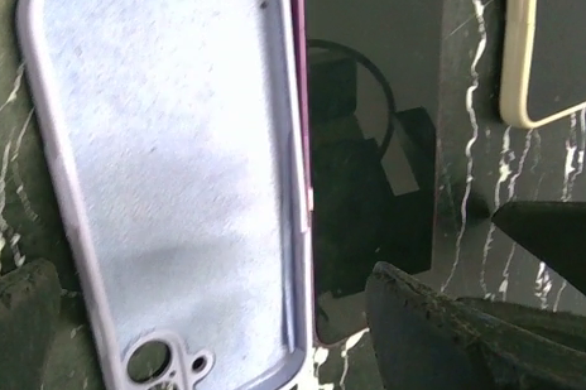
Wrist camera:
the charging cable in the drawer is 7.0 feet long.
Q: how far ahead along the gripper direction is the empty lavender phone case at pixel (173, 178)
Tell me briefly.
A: 2.7 cm in the pointing direction.
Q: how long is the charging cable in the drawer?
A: it's 7.0 feet long.
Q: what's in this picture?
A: an empty lavender phone case lies next to a dark, glossy phone on a black marbled surface, with gripper fingers at the edges and part of a cream-edged item in the top right corner.
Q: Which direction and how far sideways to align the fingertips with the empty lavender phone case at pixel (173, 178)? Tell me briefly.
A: 1.1 cm to the left, approximately.
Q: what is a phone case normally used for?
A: it's used to protect a phone from drops and scratches.
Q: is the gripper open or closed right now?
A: the gripper is open.
